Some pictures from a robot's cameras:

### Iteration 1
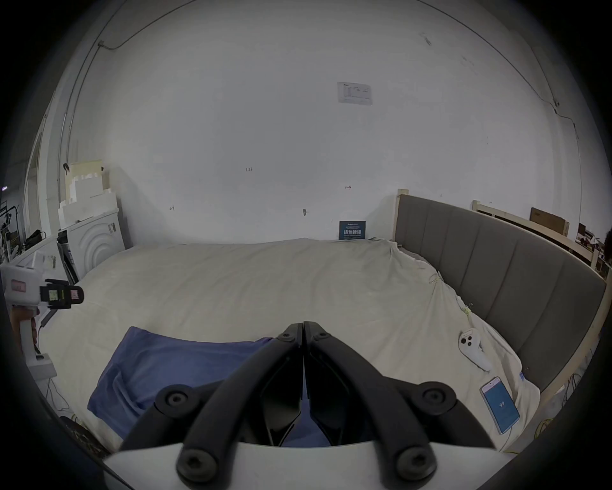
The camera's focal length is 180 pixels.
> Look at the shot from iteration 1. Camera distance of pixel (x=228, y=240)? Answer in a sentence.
The range from the camera to pixel (x=228, y=240) is 116.9 cm.

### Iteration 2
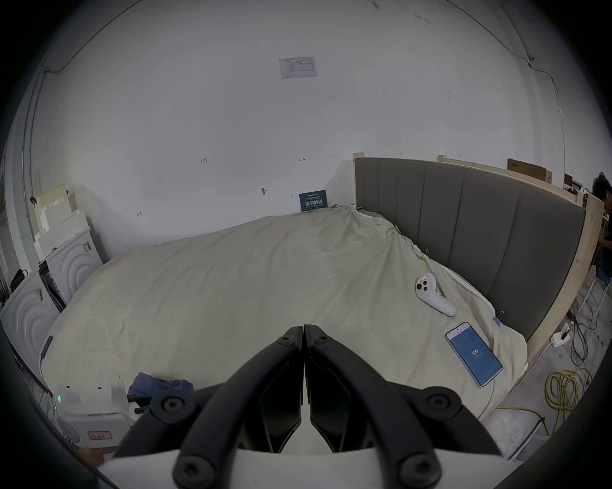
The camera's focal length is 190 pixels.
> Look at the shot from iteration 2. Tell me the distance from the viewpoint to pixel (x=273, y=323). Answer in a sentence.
The camera sees pixel (x=273, y=323) at a depth of 41.2 cm.
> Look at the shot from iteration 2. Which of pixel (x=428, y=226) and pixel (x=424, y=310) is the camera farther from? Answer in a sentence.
Of pixel (x=428, y=226) and pixel (x=424, y=310), the more remote from the camera is pixel (x=428, y=226).
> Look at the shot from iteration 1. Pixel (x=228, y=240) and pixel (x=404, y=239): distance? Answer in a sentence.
The direct distance between pixel (x=228, y=240) and pixel (x=404, y=239) works out to 111.7 cm.
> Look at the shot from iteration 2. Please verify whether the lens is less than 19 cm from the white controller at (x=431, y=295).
No
